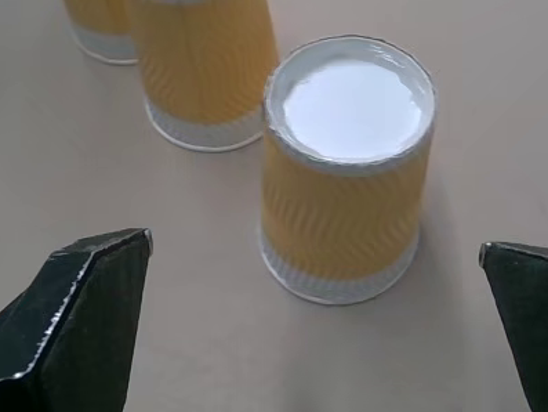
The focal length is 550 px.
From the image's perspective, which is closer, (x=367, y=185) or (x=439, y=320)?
(x=367, y=185)

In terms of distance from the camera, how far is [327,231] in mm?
177

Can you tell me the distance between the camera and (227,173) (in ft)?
0.79

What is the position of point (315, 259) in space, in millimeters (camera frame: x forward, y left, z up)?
(191, -15, -19)

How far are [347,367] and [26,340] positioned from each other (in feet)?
0.50

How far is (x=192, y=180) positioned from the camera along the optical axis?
24.0cm

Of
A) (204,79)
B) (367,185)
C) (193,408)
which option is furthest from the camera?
(204,79)

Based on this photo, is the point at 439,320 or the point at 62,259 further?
the point at 439,320

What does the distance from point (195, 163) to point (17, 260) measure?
0.08 metres

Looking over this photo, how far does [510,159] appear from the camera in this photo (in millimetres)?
237

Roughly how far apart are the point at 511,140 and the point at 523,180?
0.070 ft

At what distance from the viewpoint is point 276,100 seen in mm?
162

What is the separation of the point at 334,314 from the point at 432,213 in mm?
60

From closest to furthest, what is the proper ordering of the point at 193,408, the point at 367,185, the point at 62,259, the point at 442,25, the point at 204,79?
the point at 62,259 → the point at 367,185 → the point at 193,408 → the point at 204,79 → the point at 442,25

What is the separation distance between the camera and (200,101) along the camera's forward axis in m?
0.23

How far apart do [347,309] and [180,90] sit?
111 mm

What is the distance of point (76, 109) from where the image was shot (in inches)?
10.33

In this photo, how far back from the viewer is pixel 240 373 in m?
0.20

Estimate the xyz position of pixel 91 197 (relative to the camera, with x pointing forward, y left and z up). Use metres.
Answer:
(0.237, 0.078, 0.004)

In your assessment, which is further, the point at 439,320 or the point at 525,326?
the point at 439,320

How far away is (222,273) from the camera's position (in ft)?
0.71

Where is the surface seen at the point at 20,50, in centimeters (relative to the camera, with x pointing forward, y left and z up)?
(28.4, 13.0, 8.0)

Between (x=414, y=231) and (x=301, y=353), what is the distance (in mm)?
61
